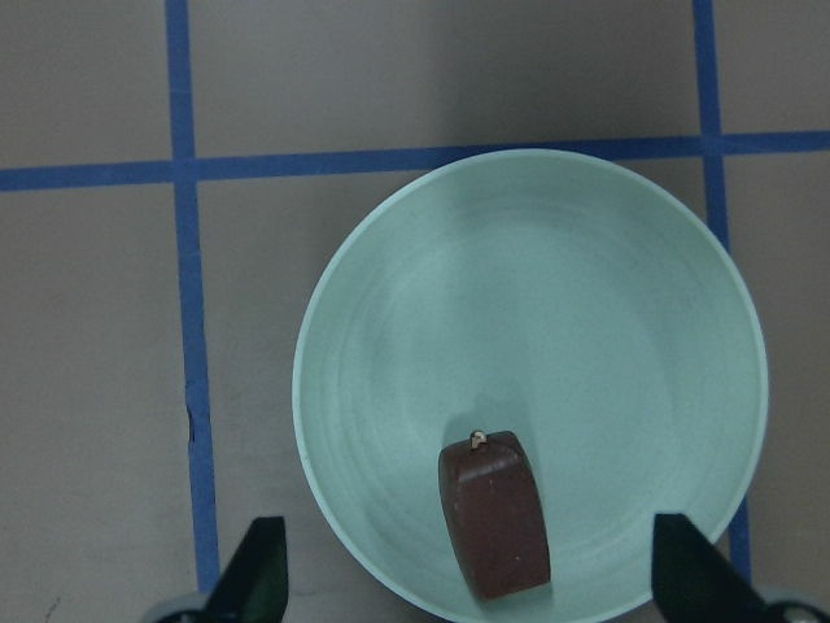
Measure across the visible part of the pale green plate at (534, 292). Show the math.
Actual span ~ 19.8 cm
Edges: (293, 386), (767, 386)
Span in pixels = 767 - 293 = 474 px
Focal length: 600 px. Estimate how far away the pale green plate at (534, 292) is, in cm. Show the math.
Depth = focal length * actual span / span in pixels = 600 * 19.8 / 474 = 25.1 cm
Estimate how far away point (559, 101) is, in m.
0.274
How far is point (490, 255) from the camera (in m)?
0.269
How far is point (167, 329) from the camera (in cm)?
26.3
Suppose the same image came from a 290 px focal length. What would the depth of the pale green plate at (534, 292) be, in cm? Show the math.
Depth = focal length * actual span / span in pixels = 290 * 19.8 / 474 = 12.1 cm
